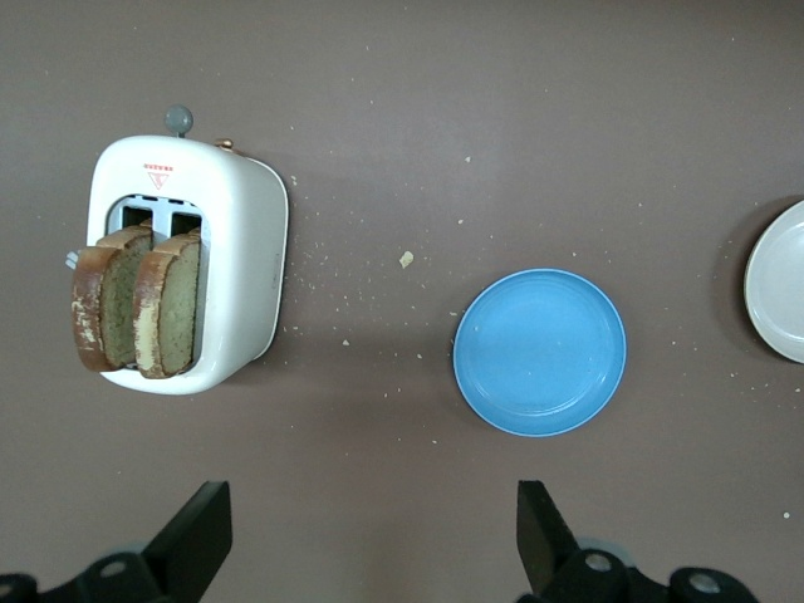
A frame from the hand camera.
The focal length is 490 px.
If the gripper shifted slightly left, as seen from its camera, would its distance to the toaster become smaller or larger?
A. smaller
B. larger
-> A
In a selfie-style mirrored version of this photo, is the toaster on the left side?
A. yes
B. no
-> B
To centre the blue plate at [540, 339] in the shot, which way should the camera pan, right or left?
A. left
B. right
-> B
